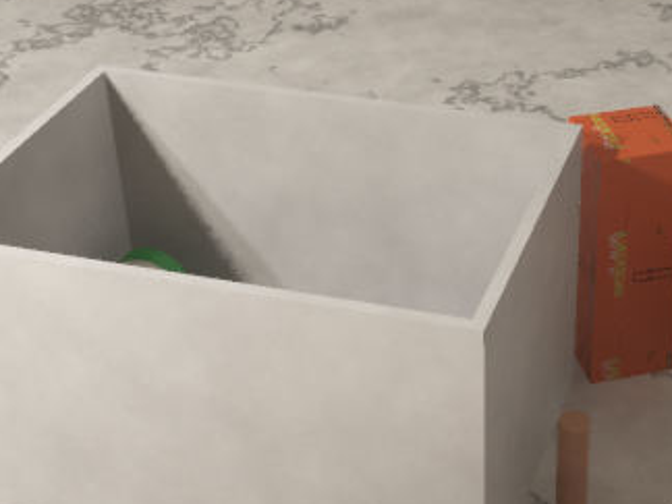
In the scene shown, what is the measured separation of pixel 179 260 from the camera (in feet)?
4.044

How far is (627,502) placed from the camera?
1033 millimetres

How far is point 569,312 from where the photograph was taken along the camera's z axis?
110.2cm

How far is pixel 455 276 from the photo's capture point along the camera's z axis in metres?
1.143

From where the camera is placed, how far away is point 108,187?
1.193m

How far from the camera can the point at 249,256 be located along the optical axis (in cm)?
120.4

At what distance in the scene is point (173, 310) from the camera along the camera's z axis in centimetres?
91.7

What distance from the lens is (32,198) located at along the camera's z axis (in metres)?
1.088

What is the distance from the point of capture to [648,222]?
1.079 meters
